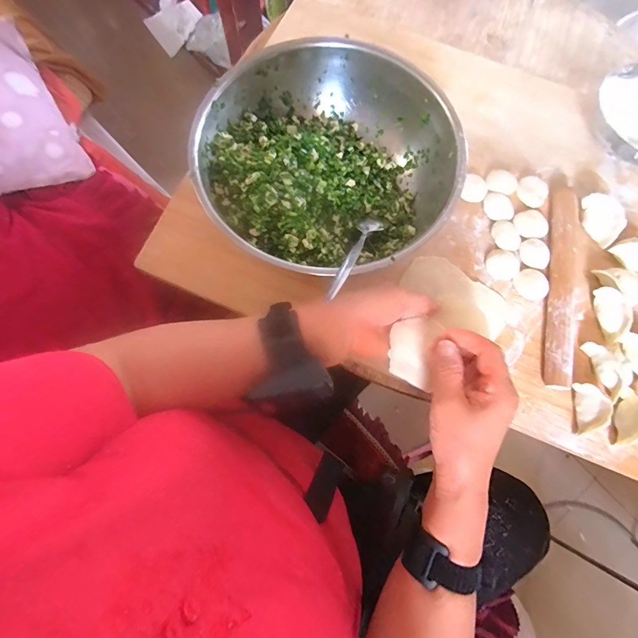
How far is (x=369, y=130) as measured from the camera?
482 millimetres

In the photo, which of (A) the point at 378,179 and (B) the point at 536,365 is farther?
(A) the point at 378,179

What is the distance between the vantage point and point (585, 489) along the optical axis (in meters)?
0.845

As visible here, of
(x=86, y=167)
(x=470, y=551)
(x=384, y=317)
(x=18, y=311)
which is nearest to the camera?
(x=470, y=551)

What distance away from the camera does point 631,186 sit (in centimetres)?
48.1

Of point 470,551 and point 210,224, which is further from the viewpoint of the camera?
point 210,224

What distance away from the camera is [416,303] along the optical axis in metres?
0.360

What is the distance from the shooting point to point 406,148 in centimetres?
46.4

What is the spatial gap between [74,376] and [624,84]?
2.281ft

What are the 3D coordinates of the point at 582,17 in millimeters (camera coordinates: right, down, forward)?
(422, -483, 588)

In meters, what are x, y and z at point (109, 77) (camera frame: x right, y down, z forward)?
(-0.591, -0.683, 1.046)

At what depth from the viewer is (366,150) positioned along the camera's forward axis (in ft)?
1.561

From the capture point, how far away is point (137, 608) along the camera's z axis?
0.186 metres

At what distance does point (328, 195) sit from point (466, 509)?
0.326 meters

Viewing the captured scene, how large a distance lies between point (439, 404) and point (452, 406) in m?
0.011

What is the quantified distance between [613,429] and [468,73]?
49.8 cm

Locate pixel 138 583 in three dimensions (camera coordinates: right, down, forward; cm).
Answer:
(-9.4, 13.8, 19.3)

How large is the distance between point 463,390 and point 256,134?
350mm

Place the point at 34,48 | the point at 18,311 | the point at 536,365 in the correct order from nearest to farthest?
the point at 536,365 → the point at 18,311 → the point at 34,48

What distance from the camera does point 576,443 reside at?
15.70 inches

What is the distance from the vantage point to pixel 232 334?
0.338 m

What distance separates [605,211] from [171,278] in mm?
525

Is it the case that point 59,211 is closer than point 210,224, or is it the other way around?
point 210,224
